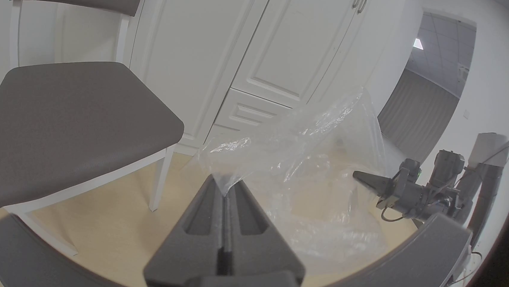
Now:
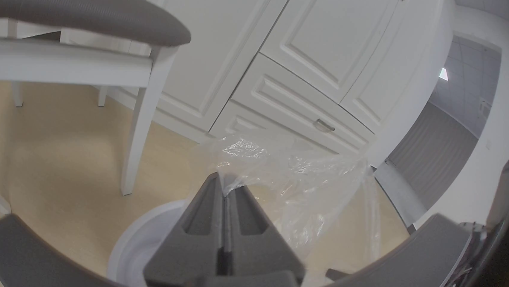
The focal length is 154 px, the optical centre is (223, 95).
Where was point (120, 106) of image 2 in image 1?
hidden
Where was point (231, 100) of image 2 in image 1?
[215, 124]
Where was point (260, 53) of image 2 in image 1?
[231, 88]
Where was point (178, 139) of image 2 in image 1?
[179, 157]
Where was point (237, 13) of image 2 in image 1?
[208, 61]
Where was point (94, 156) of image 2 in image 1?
[122, 188]
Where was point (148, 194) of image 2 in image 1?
[169, 206]
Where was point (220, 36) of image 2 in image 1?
[198, 81]
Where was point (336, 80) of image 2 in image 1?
[297, 95]
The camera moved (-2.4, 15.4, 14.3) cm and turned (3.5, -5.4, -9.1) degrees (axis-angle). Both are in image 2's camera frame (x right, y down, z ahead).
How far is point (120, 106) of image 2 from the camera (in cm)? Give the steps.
Match in image 1: hidden, so can't triangulate
Estimated depth ≈ 58.2 cm
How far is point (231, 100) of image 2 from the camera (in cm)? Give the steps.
Match in image 1: (215, 124)
Lens distortion: small
With the camera's turn undone = (215, 124) rotated by (-3.5, 5.4, 9.1) degrees = (224, 133)
Parallax in y = 133 - 100 = 33 px
Pixels from centre = 133 - 95 = 38 px
Depth = (focal length × move down - pixels from centre × move ahead) / parallax = (154 × 15.4 - 38 × 14.3) / 33 = (2371.6 - 543.4) / 33 = 1828.2 / 33 = 55.4 cm
